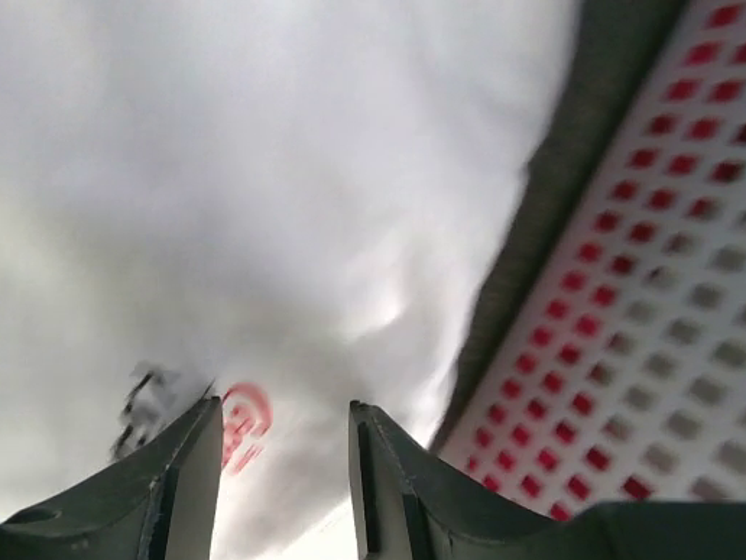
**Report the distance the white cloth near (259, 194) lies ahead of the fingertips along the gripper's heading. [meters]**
0.034 meters.

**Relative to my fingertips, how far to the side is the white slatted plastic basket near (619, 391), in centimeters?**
9.7 centimeters to the right.

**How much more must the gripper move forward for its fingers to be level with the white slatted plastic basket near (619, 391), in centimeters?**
1.4 centimeters.

